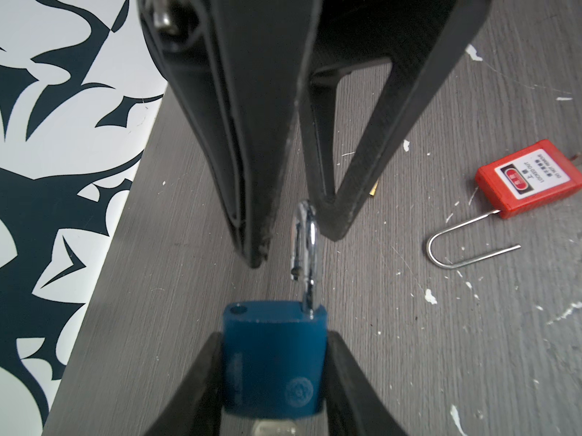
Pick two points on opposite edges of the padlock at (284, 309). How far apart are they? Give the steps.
Physical span ≈ 3.6 cm
Endpoints: (224, 309), (325, 309)
Span in pixels = 325 − 224 = 101 px
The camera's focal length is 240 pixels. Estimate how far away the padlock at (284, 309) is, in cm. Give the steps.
Distance from the camera = focal length × physical span ÷ span in pixels = 240 × 3.6 ÷ 101 = 8.6 cm
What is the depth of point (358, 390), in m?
0.066
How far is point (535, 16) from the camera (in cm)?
23.1
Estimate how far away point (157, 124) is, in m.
0.540
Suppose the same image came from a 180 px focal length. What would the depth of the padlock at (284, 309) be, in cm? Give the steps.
Distance from the camera = focal length × physical span ÷ span in pixels = 180 × 3.6 ÷ 101 = 6.4 cm
